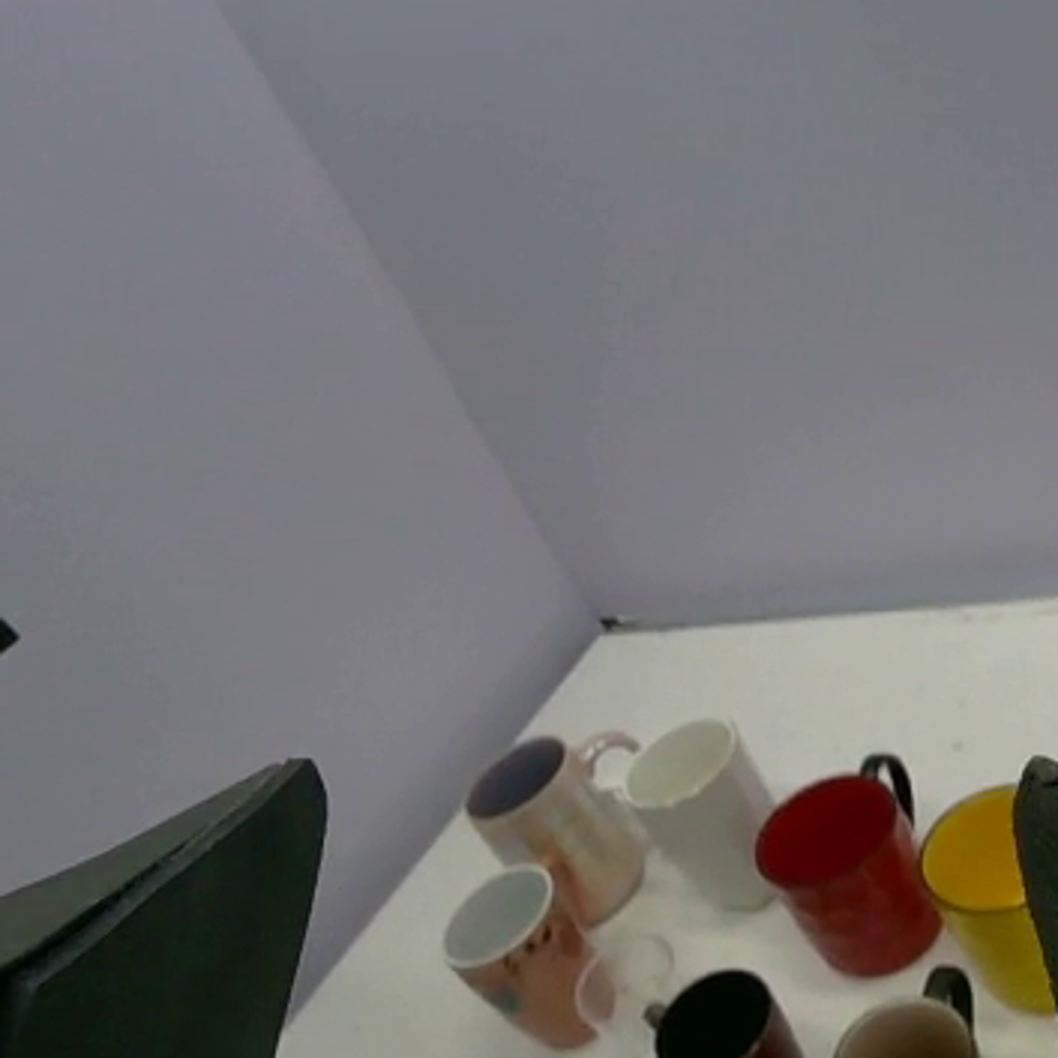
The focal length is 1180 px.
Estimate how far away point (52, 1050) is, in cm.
8.4
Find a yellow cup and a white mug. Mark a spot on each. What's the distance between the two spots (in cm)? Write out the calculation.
Yellow cup: at (969, 858), depth ≈ 63.9 cm
White mug: at (696, 795), depth ≈ 71.7 cm
Offset across the image ≈ 14.8 cm
Depth offset = 71.7 − 63.9 = 7.8 cm
Straight-line distance = √(offset across the image² + depth offset²) = √(14.8² + 7.8²) = 16.7 cm
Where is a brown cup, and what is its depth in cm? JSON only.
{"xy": [723, 1038], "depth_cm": 62.5}
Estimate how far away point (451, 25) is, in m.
0.89
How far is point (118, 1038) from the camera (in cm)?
9.4
